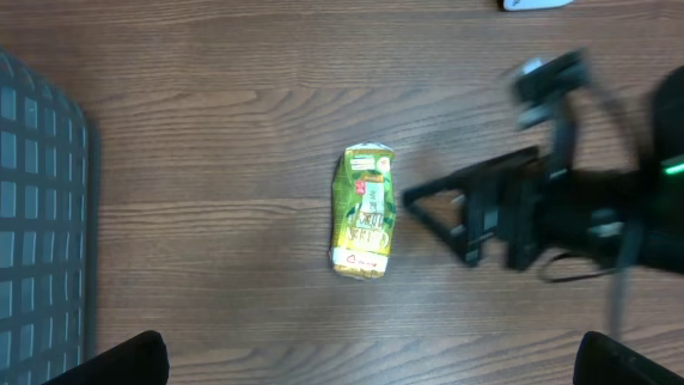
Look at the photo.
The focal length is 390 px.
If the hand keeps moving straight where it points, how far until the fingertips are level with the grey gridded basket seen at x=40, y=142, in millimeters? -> Roughly 251 mm
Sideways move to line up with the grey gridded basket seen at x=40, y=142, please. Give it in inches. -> Left: 10.9 in
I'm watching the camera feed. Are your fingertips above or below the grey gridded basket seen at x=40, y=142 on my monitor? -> Below
